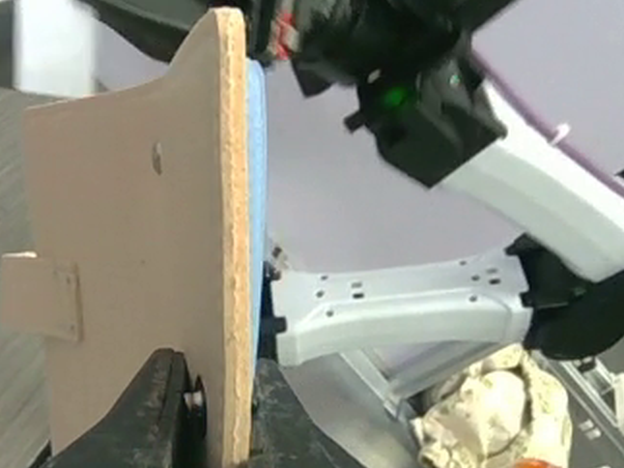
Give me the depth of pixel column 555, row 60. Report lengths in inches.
Somewhere near 32.0in.
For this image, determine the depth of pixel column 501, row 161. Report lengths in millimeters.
About 513mm.
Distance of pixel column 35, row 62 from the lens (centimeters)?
It's 29.4cm away.
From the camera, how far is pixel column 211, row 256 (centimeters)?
It's roughly 11.8cm from the lens.
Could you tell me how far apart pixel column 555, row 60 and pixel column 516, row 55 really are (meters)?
Just about 0.035m.
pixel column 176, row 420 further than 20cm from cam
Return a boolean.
False
